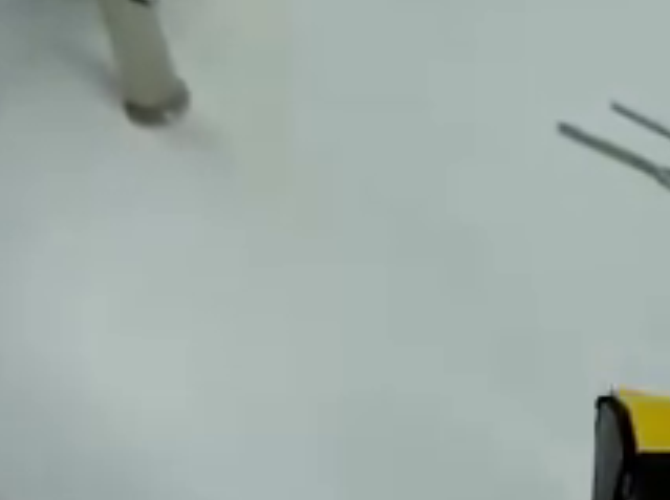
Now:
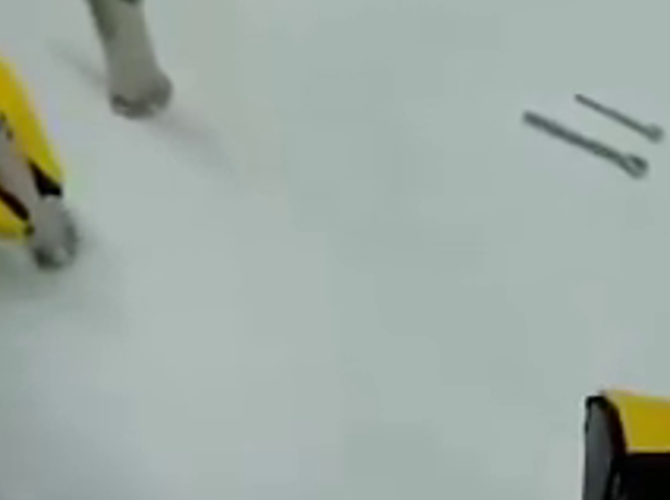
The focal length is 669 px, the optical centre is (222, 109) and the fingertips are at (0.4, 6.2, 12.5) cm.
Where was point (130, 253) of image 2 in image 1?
[141, 257]
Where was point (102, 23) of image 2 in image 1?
[115, 27]
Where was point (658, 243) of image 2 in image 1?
out of view
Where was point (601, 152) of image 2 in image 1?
[637, 164]
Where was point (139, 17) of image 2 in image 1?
[155, 21]
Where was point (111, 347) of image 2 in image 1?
[118, 348]
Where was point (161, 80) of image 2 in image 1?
[178, 87]
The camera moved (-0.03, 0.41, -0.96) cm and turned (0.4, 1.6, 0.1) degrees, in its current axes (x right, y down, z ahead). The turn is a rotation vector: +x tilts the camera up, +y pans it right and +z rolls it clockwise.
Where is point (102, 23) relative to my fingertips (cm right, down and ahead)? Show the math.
Match in image 1: (115, 27)
Lens distortion: small
With the camera's turn undone = (115, 27) rotated by (-0.4, -1.6, -0.1) degrees = (96, 32)
Parallax in y = 32 - 23 = 9 px, too small to triangulate
Depth by eye ≈ 24.9 cm
Right of the camera ≈ -4.6 cm
Down from the camera ≈ -3.3 cm
Offset = (right, down, depth) - fingertips = (-4.6, -3.3, 24.9) - (0.4, 6.2, 12.5) = (-5.0, -9.5, 12.4) cm
Between the fingers? no
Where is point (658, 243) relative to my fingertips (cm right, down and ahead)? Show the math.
Match in image 1: out of view, so can't triangulate
Depth by eye ≈ 19.0 cm
Right of the camera ≈ 14.9 cm
Down from the camera ≈ 4.6 cm
Offset = (right, down, depth) - fingertips = (14.9, 4.6, 19.0) - (0.4, 6.2, 12.5) = (14.5, -1.6, 6.5) cm
Between the fingers? no
